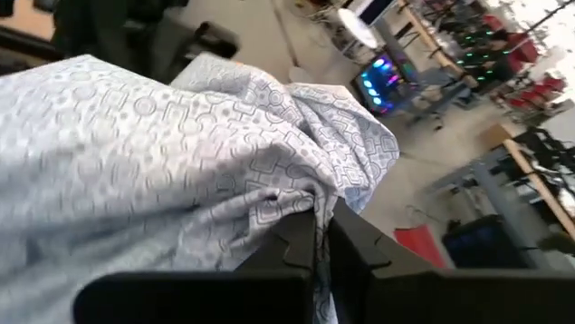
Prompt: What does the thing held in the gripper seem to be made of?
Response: It seems to be made of soft, thin woven fabric.

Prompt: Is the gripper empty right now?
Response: No, it isn't.

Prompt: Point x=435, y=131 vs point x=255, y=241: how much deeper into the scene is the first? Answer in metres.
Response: 3.69

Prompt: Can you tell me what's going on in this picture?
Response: A black gripper is holding up a pale, patterned piece of cloth in a cluttered workshop-like room with tables, equipment and a computer glowing with coloured lights.

